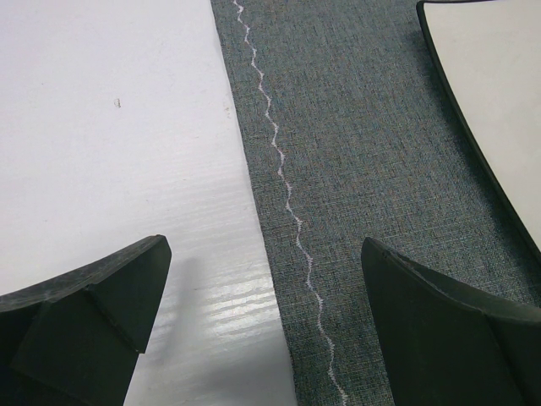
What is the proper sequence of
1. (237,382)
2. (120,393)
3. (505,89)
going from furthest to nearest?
(505,89), (237,382), (120,393)

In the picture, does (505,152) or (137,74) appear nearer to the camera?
(505,152)

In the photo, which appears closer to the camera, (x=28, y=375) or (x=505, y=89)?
(x=28, y=375)

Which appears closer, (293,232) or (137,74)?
(293,232)

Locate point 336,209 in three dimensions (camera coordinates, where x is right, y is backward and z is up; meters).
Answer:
(0.036, -0.190, -0.002)

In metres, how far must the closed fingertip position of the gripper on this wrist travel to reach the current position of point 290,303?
0.042

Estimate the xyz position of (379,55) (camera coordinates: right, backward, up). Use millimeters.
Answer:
(74, -231, 106)

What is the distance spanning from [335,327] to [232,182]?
98 mm

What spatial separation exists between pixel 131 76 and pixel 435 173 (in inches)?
8.22

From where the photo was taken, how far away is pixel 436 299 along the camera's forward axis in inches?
3.15

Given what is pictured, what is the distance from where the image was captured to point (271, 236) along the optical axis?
0.184 metres

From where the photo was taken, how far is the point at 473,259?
18.0cm

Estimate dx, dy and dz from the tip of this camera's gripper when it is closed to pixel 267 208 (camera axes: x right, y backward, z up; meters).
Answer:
(0.001, -0.040, 0.015)

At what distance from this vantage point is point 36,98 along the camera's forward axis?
0.716ft

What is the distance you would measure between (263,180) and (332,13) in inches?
5.82

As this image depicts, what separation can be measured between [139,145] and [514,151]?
0.226 meters

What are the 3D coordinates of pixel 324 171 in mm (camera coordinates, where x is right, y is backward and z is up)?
(30, -198, 21)

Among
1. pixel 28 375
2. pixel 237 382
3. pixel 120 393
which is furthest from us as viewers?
pixel 237 382

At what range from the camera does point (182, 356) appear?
0.162m

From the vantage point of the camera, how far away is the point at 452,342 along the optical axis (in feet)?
0.237

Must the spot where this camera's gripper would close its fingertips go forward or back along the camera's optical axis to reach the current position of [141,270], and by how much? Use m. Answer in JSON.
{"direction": "back", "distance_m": 0.028}

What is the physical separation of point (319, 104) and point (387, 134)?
1.88 inches

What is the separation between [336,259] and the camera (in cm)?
17.9

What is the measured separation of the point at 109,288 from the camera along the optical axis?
98 mm

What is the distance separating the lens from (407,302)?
0.320ft

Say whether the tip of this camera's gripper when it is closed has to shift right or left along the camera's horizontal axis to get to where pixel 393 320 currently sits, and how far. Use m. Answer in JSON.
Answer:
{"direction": "right", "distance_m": 0.044}

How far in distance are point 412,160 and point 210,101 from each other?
0.134 meters
